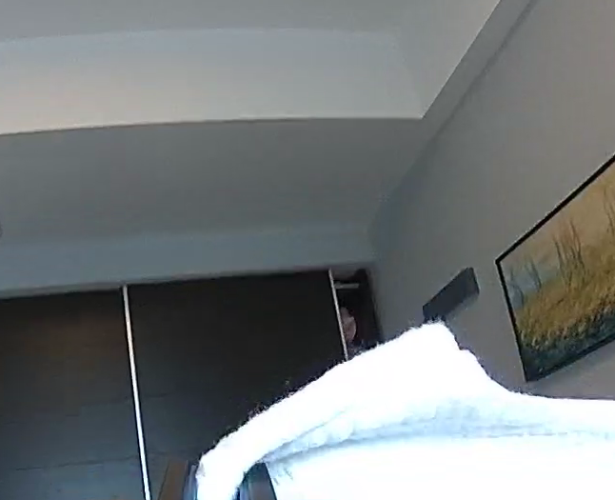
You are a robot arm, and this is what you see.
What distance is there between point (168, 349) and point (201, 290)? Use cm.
30

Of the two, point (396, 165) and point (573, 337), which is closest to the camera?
point (573, 337)

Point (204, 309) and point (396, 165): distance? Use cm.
100

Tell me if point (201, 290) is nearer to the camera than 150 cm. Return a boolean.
False

